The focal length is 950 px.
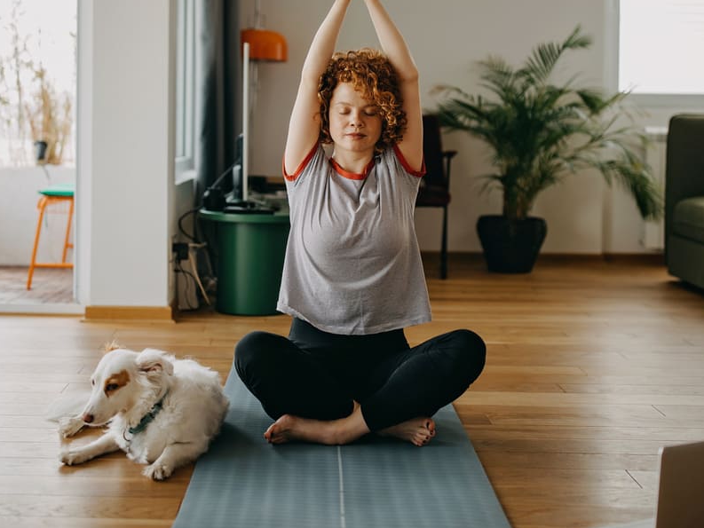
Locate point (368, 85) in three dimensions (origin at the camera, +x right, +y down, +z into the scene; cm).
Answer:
(4, -38, 202)

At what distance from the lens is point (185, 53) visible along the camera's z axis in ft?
15.1

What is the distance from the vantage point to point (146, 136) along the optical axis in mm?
3596

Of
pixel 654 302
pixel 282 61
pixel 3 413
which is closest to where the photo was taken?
pixel 3 413

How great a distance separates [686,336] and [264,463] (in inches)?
80.4

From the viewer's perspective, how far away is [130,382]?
193 centimetres

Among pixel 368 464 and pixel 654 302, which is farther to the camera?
pixel 654 302

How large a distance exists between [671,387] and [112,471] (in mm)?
1586

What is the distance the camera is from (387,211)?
2.08 metres

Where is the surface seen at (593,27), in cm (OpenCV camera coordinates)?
(143, -140, 556)

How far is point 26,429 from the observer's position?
2241 millimetres

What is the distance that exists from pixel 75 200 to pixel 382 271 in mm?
2015

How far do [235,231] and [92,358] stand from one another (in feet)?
3.18

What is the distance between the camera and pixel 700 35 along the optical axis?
5.64 m

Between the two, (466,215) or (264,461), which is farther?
(466,215)

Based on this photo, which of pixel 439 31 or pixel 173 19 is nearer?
pixel 173 19

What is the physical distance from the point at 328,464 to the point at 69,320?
1961mm

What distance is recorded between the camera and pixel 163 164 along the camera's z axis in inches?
142

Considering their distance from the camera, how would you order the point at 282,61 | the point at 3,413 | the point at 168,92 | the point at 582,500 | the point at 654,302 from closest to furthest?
the point at 582,500 < the point at 3,413 < the point at 168,92 < the point at 654,302 < the point at 282,61

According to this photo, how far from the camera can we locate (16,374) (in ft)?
9.13

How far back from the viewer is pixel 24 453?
2071 mm

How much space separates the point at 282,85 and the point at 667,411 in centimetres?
366

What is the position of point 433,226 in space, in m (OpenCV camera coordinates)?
(0.49, -0.23, 5.71)
